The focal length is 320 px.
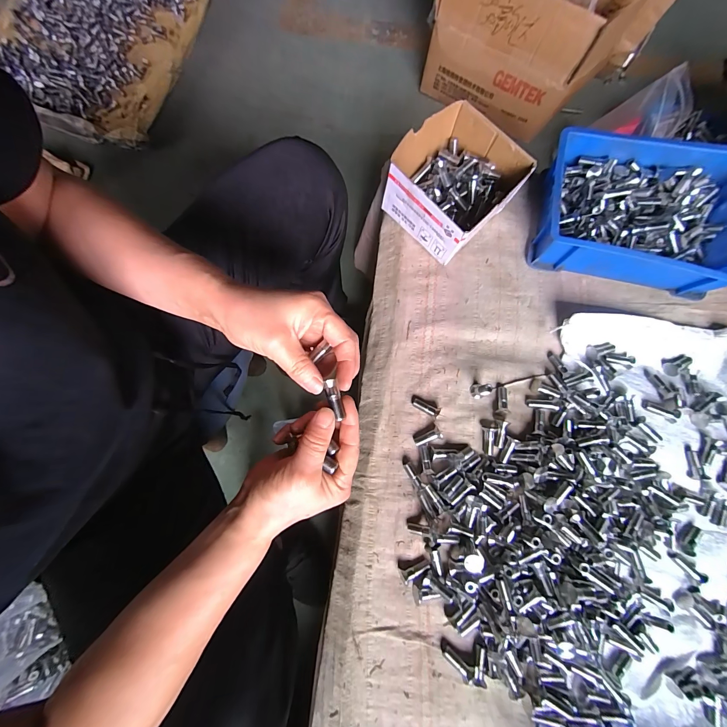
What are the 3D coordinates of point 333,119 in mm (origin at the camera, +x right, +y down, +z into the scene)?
(-85, -691, 909)

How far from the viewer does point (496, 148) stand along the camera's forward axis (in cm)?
42.9

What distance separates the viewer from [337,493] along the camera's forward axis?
0.844 ft

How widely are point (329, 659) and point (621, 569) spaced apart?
361 millimetres

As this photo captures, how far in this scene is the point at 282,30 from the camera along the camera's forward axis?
94.2 cm

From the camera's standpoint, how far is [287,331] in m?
0.237

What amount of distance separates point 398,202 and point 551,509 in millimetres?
435

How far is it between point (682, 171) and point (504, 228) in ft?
0.749

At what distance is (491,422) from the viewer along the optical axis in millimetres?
418

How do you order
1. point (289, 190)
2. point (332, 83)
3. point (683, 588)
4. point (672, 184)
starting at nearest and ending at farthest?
point (289, 190)
point (683, 588)
point (672, 184)
point (332, 83)

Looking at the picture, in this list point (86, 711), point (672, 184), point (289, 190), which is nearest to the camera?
point (86, 711)

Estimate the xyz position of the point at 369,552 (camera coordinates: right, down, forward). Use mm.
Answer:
(7, 223, 380)

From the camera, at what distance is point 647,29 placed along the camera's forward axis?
31.57 inches

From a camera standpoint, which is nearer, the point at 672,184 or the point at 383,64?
the point at 672,184

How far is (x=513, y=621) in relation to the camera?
1.187 feet

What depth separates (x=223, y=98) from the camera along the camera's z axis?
868 millimetres

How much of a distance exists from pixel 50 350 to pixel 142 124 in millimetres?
962

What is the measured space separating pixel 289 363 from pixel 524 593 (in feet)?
1.212

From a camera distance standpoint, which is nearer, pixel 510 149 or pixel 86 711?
pixel 86 711

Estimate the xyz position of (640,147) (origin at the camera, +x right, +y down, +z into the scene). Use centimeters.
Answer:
(36.6, -28.5, 42.5)

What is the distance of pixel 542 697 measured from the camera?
0.347 metres

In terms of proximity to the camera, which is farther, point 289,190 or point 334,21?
point 334,21

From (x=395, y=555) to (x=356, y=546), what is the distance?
0.156 feet
